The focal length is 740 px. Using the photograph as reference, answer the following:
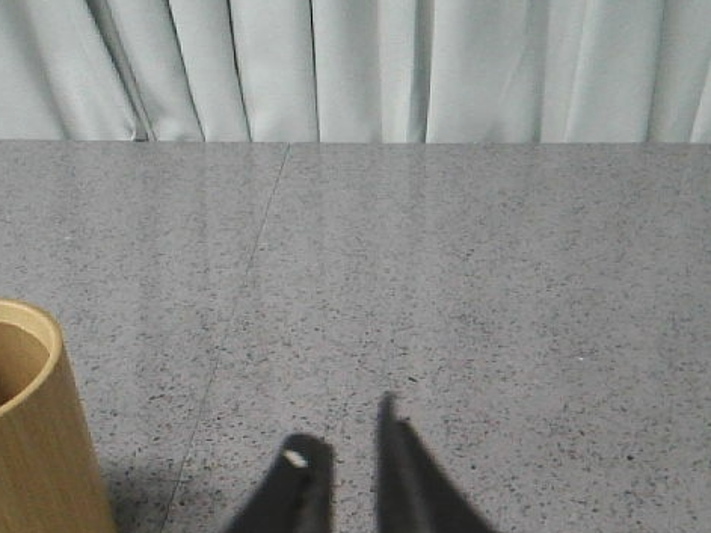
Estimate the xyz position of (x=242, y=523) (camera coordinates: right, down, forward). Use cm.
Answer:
(-1.3, 2.9, 8.5)

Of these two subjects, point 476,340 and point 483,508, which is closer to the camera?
point 483,508

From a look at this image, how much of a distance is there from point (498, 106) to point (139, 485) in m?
0.506

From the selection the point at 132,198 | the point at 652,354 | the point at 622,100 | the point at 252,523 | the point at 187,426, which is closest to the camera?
the point at 252,523

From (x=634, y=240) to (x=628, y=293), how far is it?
0.248 ft

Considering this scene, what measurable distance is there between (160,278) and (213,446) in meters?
0.181

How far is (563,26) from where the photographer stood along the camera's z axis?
689 mm

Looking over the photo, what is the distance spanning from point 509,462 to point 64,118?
597 millimetres

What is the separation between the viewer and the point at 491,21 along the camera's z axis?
687 mm

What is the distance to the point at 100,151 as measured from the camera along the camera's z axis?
74.3 cm

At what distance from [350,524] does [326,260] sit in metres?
0.245

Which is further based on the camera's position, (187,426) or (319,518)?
(187,426)

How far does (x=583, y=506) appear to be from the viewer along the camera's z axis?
0.369m

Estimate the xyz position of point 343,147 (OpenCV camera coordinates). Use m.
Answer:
(-0.012, -0.119, 0.744)

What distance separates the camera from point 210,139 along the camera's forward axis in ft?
2.502

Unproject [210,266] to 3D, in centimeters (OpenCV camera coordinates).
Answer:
(-11.0, 0.0, 56.1)

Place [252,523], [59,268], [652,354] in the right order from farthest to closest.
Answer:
1. [59,268]
2. [652,354]
3. [252,523]

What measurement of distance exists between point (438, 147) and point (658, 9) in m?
0.224

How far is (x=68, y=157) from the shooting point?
0.734 meters

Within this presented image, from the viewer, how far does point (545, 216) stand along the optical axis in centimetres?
61.9

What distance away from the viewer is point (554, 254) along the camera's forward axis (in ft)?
1.867

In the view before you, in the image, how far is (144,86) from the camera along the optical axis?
2.407 ft

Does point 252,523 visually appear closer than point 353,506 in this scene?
Yes
